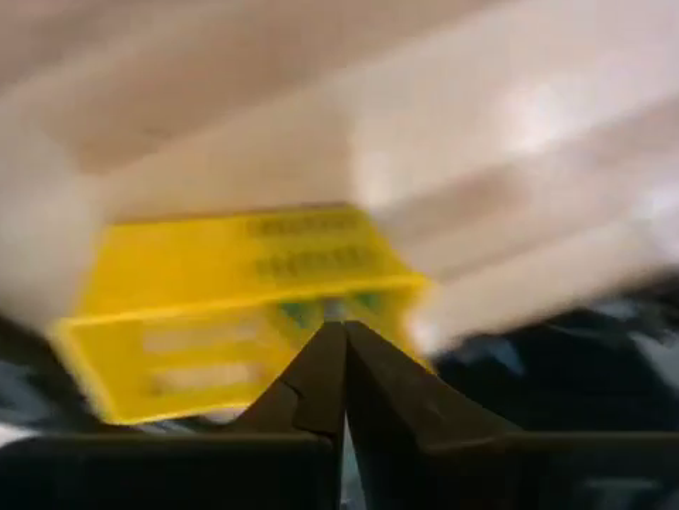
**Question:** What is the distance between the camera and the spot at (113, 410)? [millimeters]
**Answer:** 191 millimeters, roughly.

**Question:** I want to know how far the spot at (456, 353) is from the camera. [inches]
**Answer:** 17.6 inches.

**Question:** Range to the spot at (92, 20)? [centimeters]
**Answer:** 13.5 centimeters or so.

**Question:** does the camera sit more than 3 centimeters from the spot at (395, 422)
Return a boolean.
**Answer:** True

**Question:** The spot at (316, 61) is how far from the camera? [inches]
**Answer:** That's 6.6 inches.

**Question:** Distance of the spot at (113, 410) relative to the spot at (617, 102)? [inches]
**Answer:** The distance is about 10.9 inches.

